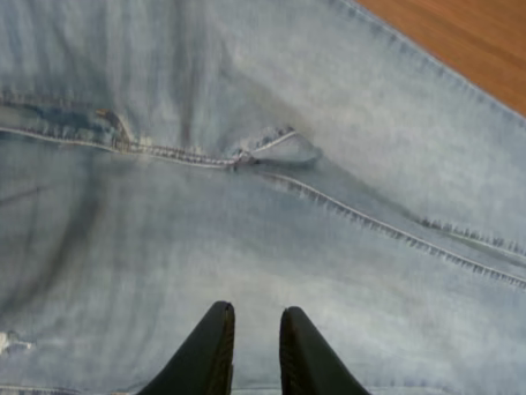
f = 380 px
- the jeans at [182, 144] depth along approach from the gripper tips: 22.9 cm
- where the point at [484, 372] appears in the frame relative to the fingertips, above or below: below
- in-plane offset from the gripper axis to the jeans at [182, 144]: left 6.4 cm, down 3.5 cm
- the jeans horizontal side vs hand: left
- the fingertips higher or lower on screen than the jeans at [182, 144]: lower
